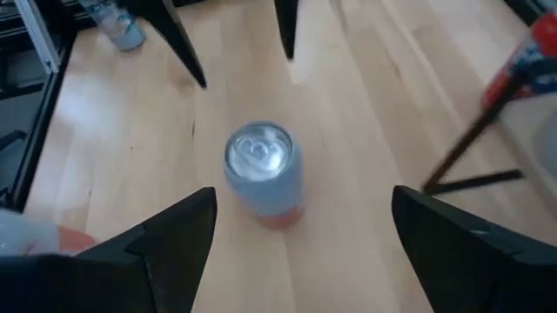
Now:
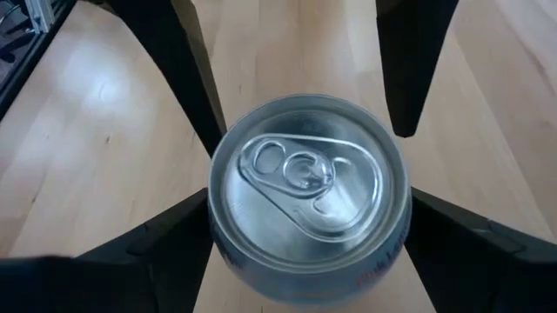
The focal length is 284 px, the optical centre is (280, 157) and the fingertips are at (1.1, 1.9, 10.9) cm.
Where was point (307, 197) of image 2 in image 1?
[260, 159]
